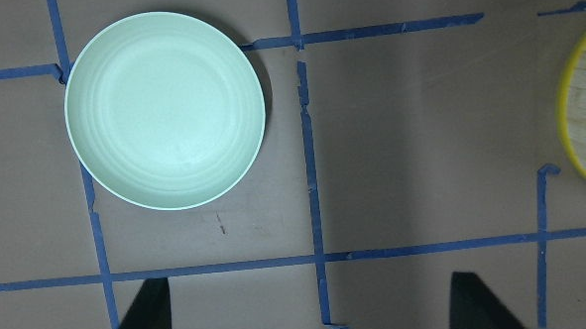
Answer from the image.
What's the planar correction from the current tool axis to the pale green plate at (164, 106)? In millimetres, please.
Answer:
left: 126 mm / up: 39 mm
Tell me whether the jaws would still fall short of the pale green plate once pushed 130 mm along their axis. Yes or no?
Answer:
yes
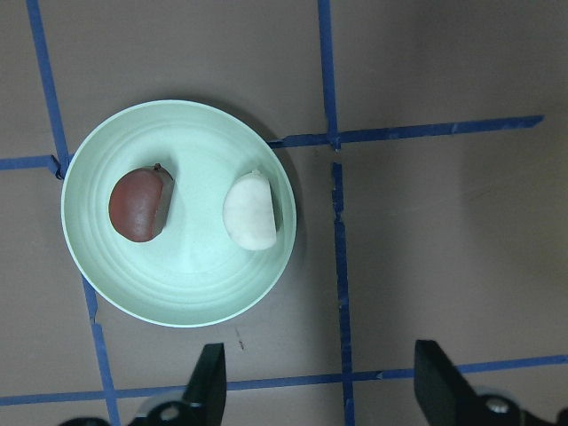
Tell me whether the jaws would still fall short of the pale green plate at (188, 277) once pushed 500 mm along their axis. Yes or no?
Answer:
no
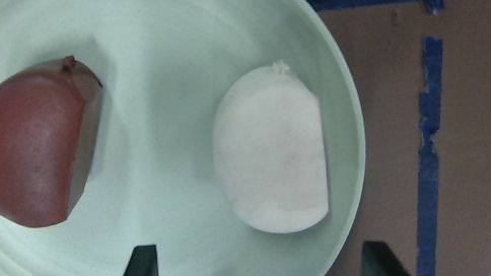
Tell me whether the jaws would still fall short of the pale green plate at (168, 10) once pushed 30 mm along their axis. Yes or no?
Answer:
yes
